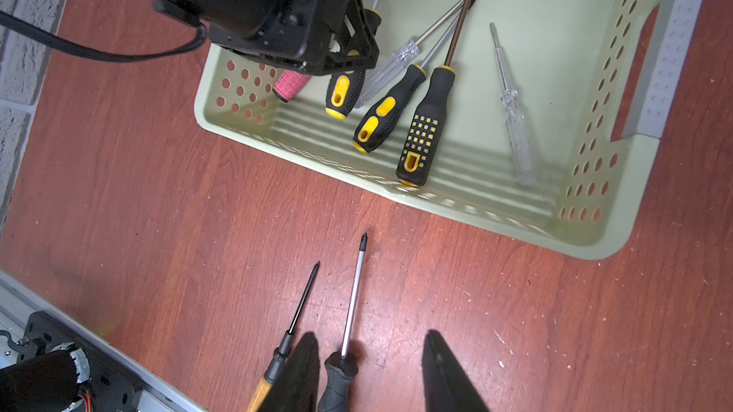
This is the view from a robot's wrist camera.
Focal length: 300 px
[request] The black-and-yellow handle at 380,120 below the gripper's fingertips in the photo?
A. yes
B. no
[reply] B.
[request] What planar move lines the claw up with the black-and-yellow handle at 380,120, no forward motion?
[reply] 0.001 metres to the right, 0.019 metres up
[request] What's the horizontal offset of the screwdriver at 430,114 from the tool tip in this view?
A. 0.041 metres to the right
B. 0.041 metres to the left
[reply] A.
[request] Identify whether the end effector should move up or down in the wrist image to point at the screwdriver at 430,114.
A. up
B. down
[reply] A.
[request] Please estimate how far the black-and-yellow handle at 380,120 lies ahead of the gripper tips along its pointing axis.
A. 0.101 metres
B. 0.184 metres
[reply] B.
